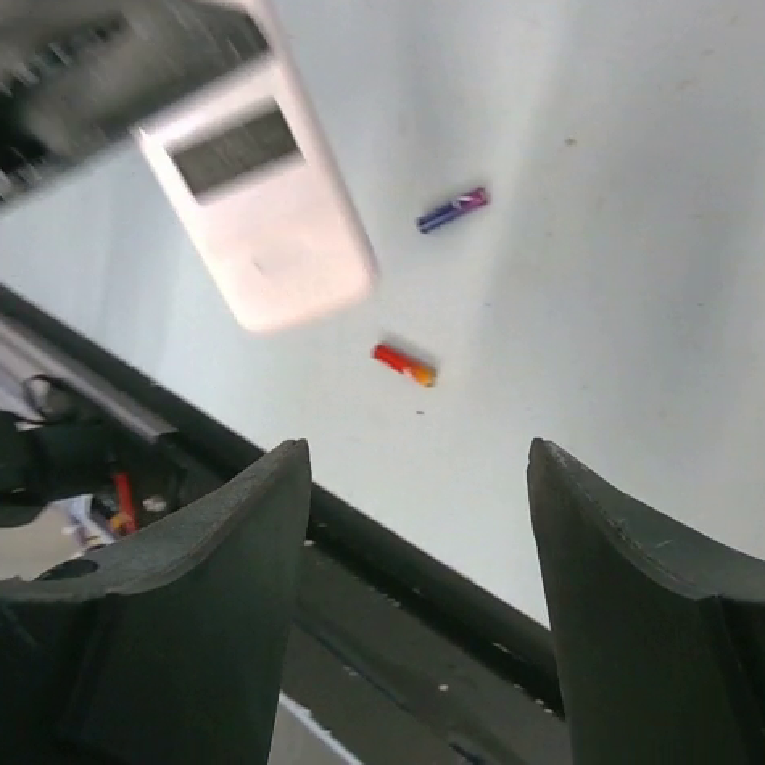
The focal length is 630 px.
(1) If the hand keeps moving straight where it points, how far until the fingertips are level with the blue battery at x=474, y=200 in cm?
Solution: 21.4
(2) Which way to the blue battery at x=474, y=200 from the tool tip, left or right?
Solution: right
